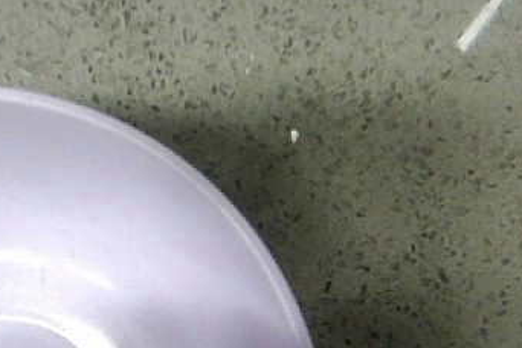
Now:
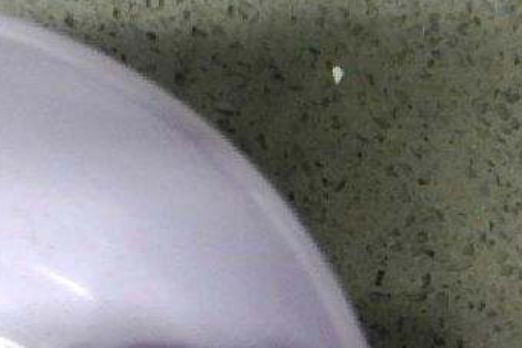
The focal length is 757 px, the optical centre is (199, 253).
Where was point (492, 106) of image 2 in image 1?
[412, 158]
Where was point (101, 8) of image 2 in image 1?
[118, 88]
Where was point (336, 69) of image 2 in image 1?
[293, 132]
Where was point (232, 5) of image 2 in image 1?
[215, 85]
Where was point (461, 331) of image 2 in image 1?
[391, 328]
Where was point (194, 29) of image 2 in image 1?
[187, 103]
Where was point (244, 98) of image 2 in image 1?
[224, 153]
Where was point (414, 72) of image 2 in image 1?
[352, 134]
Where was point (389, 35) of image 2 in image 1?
[333, 107]
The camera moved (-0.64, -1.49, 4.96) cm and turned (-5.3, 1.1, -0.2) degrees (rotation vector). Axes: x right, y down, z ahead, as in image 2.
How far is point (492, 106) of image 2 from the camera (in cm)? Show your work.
Match in image 1: (412, 158)
Lens distortion: small
Corrected for the turn = (412, 158) rotated by (5.3, -1.1, 0.2) degrees = (400, 87)
Disparity in x = 400 − 492 = -92 px
Pixels from centre = 400 − 199 = 201 px
Depth = (focal length × move right − pixels from centre × move ahead) ÷ disparity = (757 × (-0.64) − 201 × 4.96) ÷ (-92) = (-484.48 − 996.96) ÷ (-92) = -1481.44 ÷ (-92) = 16.1 cm
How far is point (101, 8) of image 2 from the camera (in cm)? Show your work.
Match in image 1: (118, 88)
Lens distortion: small
Corrected for the turn = (118, 88) rotated by (5.3, -1.1, 0.2) degrees = (102, 12)
Disparity in y = 12 − 8 = 4 px, too small to triangulate
Depth ≈ 15.4 cm
